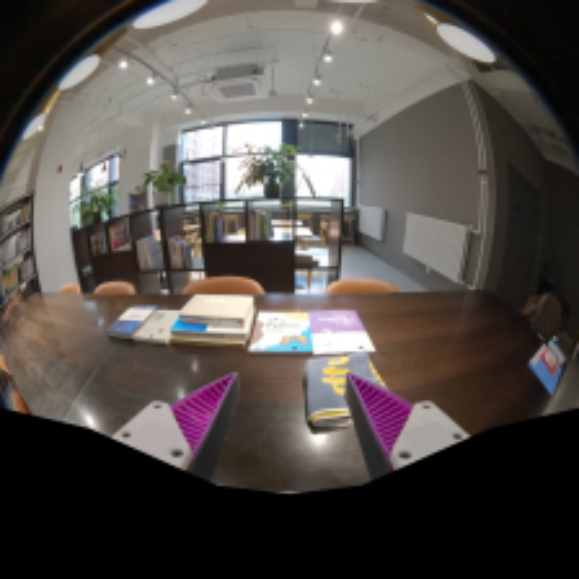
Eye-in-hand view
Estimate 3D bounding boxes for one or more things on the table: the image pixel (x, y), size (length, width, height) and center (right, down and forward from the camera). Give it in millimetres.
1. black and yellow book: [326, 404], [200, 162, 56], [134, 231, 467] mm

